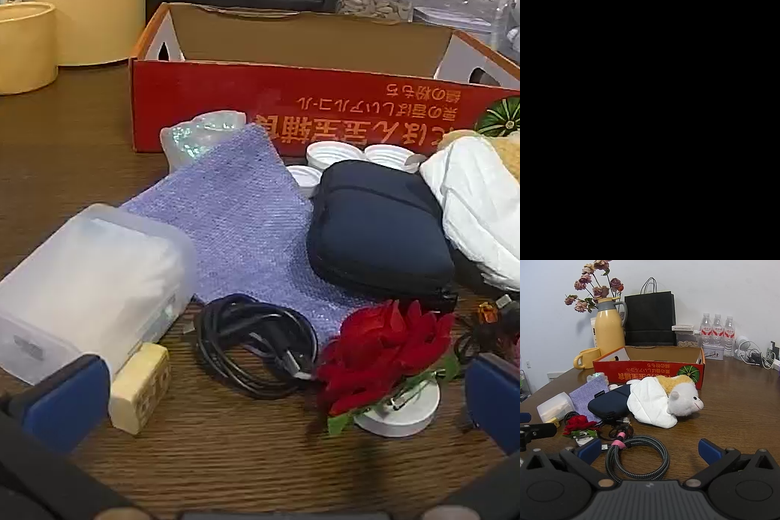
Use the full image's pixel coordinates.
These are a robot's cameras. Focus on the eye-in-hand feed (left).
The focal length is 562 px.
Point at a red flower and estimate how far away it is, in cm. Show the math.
Position in the image: (383, 343)
Edges: (320, 389), (433, 311)
Apparent size = sqrt((433 - 320)^2 + (389 - 311)^2) = 137 px
Physical size ≈ 5.0 cm
Depth = focal length * physical size / apparent size = 562 * 5.0 / 137 = 20.5 cm
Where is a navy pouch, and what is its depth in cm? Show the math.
Position in the image: (376, 239)
Edges: (309, 223), (447, 241)
Apparent size = sqrt((447 - 309)^2 + (241 - 223)^2) = 139 px
Physical size ≈ 7.1 cm
Depth = focal length * physical size / apparent size = 562 * 7.1 / 139 = 28.7 cm
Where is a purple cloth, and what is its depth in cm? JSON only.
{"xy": [248, 216], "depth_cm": 30.5}
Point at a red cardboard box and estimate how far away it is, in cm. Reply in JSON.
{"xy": [338, 111], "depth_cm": 39.7}
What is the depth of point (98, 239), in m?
0.238
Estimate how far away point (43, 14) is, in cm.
47.9
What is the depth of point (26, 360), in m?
0.202
